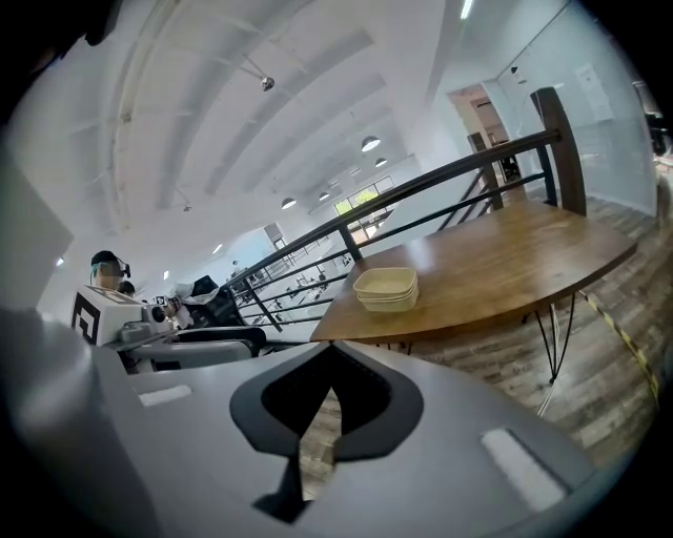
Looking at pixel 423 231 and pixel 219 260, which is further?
pixel 219 260

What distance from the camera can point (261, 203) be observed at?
16.909 feet

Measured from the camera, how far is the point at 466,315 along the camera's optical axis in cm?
26.5

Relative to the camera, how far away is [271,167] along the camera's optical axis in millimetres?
4076

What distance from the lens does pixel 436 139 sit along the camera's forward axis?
2.474m

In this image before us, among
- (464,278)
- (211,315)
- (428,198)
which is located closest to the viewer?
(464,278)

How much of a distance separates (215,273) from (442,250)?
5.861 meters

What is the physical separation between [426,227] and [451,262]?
188.7 cm

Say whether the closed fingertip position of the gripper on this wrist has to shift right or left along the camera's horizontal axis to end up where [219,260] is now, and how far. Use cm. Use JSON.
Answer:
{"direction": "left", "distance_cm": 379.9}

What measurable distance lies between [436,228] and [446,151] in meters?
2.037

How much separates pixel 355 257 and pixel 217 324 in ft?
4.400

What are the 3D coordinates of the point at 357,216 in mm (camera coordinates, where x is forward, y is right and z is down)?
(953, 137, -302)

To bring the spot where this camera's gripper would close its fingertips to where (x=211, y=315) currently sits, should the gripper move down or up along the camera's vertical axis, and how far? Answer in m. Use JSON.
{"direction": "down", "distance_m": 0.387}

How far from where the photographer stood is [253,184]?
14.643 ft

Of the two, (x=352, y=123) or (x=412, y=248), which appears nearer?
(x=412, y=248)

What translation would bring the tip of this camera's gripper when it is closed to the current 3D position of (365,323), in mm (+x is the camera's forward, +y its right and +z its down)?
(314, 91, 105)

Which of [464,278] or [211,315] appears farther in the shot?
[211,315]

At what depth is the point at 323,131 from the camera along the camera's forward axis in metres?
3.496

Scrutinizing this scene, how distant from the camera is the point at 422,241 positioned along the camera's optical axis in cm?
70.5

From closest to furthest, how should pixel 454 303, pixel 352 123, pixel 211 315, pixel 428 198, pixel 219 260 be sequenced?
1. pixel 454 303
2. pixel 211 315
3. pixel 428 198
4. pixel 352 123
5. pixel 219 260

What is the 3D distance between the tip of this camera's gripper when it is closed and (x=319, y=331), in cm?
41.9

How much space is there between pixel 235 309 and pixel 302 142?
4406 millimetres

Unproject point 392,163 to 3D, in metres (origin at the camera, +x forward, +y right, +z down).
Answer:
(5.070, 2.129, -3.770)

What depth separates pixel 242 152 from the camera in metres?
2.970

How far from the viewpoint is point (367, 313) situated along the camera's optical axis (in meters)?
0.452

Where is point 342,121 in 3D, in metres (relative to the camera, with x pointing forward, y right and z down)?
(3.319, 0.197, -3.792)

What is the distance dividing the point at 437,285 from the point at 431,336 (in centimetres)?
15.7
